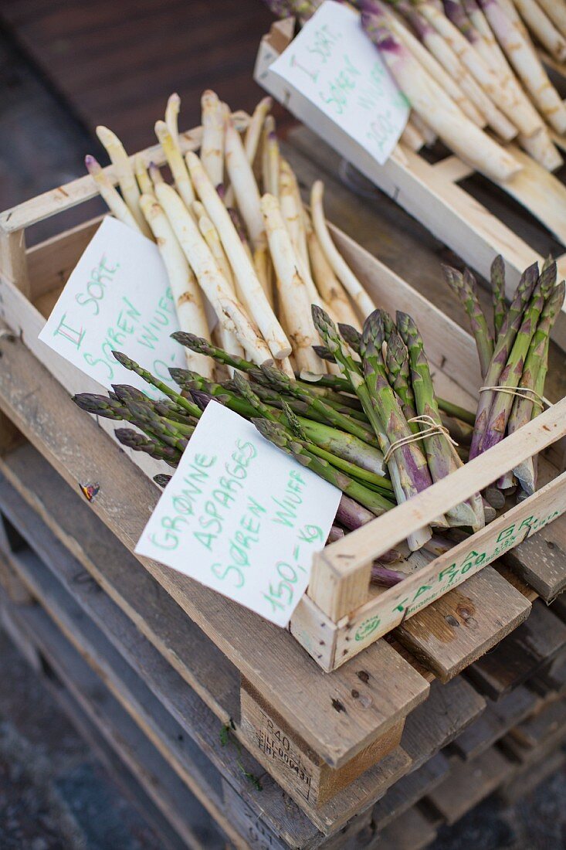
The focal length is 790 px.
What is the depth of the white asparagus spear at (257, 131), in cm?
258.8
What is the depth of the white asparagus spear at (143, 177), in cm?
240.8
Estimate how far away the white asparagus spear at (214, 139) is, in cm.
248.4
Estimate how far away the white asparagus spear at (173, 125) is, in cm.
243.9
